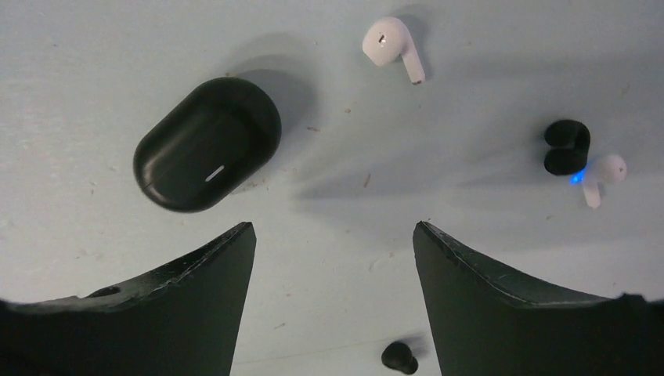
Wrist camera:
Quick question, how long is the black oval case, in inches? 2.5
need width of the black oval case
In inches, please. 1.5
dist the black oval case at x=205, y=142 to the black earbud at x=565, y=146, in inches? 6.4
